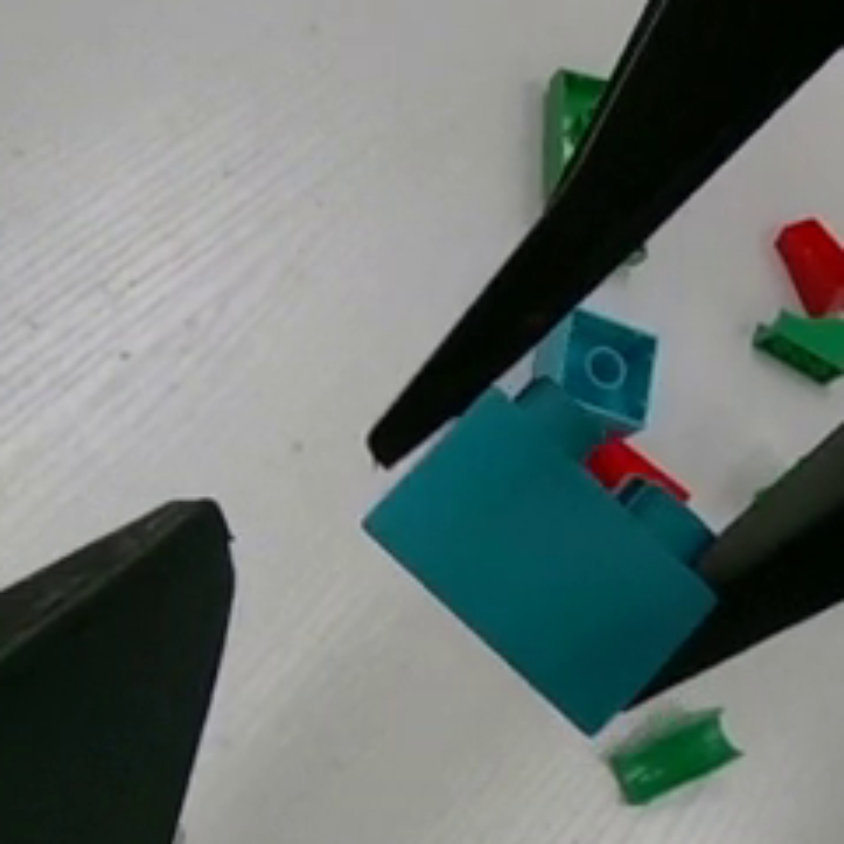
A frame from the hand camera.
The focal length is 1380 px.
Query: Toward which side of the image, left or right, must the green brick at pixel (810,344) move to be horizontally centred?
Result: Left.
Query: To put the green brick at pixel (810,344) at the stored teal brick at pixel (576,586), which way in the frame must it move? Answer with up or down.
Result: Down.
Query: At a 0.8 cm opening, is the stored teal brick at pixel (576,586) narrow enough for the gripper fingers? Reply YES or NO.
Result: NO.
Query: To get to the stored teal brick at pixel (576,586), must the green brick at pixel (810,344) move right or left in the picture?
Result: Left.
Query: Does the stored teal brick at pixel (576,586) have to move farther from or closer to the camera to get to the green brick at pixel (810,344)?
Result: Farther.
